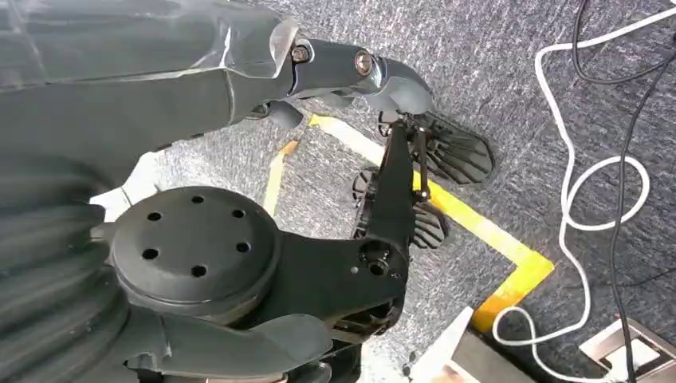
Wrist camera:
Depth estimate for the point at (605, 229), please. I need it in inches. about 21.9in
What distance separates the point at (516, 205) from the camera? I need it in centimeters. about 63.2cm
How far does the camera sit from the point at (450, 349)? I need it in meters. about 0.723m
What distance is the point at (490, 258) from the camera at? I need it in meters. about 0.702m
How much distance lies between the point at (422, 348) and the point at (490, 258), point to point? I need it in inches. about 14.9in
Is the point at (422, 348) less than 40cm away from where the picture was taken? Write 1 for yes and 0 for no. 0
